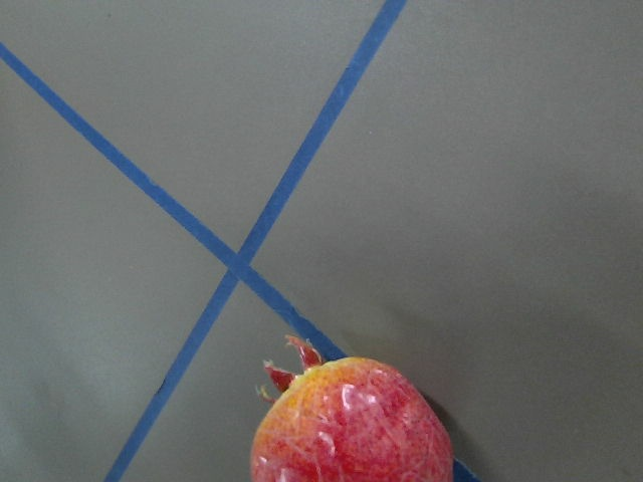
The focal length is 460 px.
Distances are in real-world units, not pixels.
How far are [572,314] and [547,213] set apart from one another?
0.04 m

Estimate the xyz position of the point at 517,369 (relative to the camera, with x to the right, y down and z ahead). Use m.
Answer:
(0.083, 0.055, 0.197)

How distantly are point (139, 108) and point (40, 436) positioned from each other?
0.828 ft

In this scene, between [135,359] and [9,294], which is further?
[9,294]

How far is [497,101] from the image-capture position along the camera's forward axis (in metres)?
0.20

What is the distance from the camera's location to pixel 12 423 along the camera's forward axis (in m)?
0.36

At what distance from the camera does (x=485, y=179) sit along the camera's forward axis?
0.20 m

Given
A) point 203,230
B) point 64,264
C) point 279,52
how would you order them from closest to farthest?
point 279,52 < point 203,230 < point 64,264

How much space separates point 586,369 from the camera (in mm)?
186

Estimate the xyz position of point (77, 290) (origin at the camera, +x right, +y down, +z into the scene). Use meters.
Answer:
(-0.171, 0.036, 0.325)

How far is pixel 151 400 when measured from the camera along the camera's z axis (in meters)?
0.29

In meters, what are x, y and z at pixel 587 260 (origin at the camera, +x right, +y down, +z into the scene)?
(0.107, 0.008, 0.186)

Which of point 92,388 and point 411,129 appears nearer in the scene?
point 411,129

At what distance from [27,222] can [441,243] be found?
31.2 centimetres

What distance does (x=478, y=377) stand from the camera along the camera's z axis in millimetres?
204

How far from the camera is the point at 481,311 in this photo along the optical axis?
204mm

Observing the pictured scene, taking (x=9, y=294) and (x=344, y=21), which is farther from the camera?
(x=9, y=294)

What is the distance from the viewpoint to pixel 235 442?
0.862ft

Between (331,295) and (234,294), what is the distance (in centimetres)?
6.1

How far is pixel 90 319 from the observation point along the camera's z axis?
31.8 cm

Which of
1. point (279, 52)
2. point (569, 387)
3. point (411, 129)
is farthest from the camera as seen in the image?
point (279, 52)

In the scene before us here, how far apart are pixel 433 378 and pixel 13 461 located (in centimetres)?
34.4

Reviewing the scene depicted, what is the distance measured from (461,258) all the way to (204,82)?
0.18 m
